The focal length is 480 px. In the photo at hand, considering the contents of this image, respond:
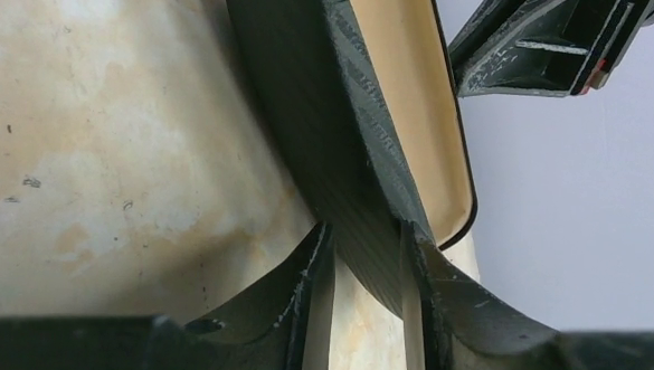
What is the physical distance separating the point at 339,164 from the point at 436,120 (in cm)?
7.0

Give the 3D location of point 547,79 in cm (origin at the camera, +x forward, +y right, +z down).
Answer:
(23.5, 11.2, -5.3)

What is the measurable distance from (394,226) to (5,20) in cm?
10.7

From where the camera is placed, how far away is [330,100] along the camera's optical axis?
0.138m

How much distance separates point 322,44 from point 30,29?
0.216 feet

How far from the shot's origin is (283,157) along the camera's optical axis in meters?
0.178

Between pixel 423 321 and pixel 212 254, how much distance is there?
7.0 centimetres

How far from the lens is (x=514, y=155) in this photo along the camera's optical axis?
2.007 ft

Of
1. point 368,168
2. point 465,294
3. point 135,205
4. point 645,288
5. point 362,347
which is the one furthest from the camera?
point 645,288

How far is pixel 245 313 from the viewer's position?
3.14 inches

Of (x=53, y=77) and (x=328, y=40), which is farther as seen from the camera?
(x=328, y=40)

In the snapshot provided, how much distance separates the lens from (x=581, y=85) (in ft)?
0.762

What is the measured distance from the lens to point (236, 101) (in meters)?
0.158

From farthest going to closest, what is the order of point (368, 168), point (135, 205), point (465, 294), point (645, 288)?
point (645, 288) → point (368, 168) → point (135, 205) → point (465, 294)

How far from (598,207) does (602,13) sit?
437mm

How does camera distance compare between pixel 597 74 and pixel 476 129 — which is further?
pixel 476 129

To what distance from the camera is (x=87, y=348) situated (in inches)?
1.33

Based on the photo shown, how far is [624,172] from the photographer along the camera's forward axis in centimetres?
56.2

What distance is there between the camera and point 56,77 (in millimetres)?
100

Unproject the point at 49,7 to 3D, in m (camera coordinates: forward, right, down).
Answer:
(0.101, -0.056, -0.036)

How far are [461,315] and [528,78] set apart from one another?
18.7cm

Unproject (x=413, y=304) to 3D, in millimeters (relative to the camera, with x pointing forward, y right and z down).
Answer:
(104, 19, 26)
